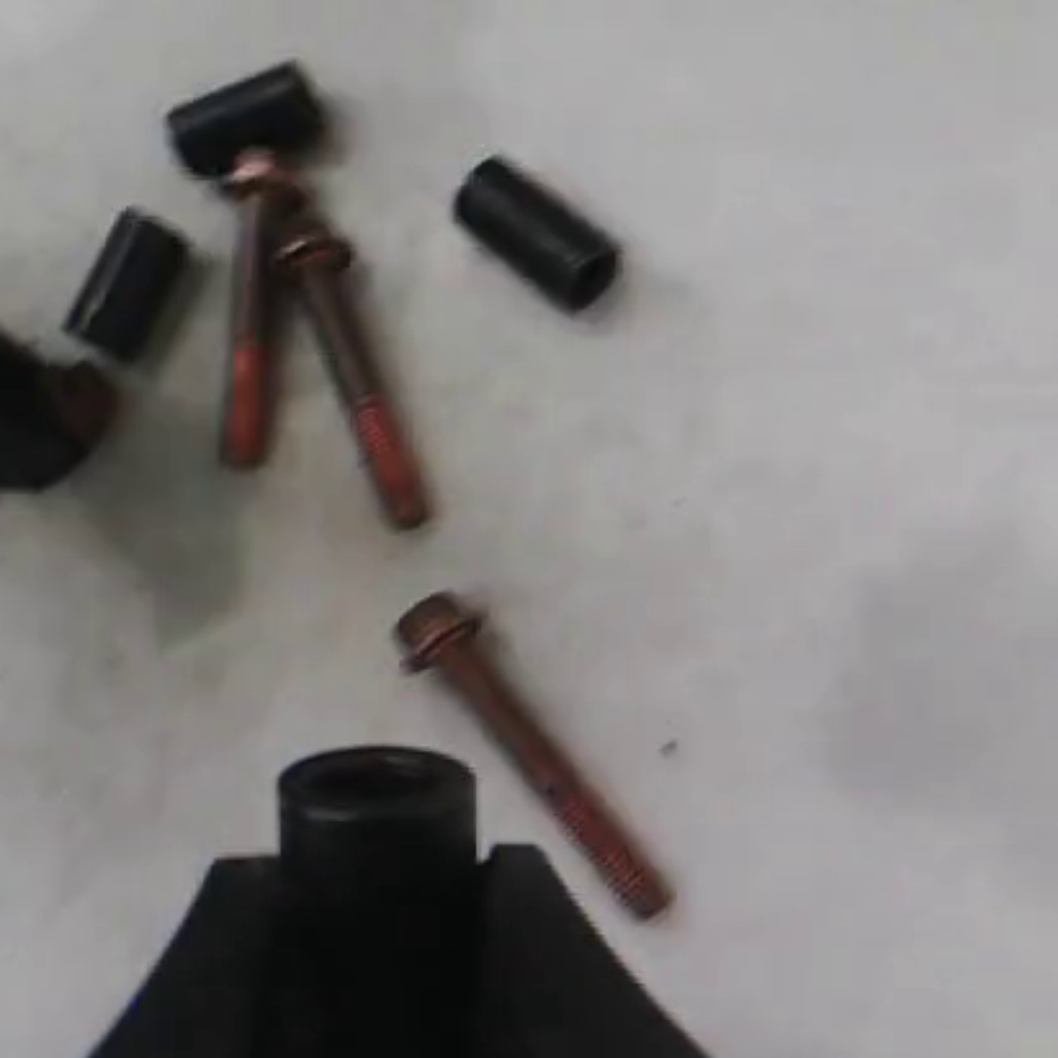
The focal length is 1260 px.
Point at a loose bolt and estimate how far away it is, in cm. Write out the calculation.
Location: (526, 752)
Edge pixels: (415, 607), (669, 888)
Size in pixels = sqrt((669 - 415)^2 + (888 - 607)^2) = 379 px
Physical size: about 7.1 cm
Depth = focal length * physical size / size in pixels = 1260 * 7.1 / 379 = 23.6 cm
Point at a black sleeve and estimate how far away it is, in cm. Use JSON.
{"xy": [377, 807], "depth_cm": 10.6}
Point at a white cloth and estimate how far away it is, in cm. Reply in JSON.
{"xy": [925, 338], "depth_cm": 24.3}
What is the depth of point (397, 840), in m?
0.104
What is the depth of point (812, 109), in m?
0.259
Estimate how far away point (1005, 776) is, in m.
0.224
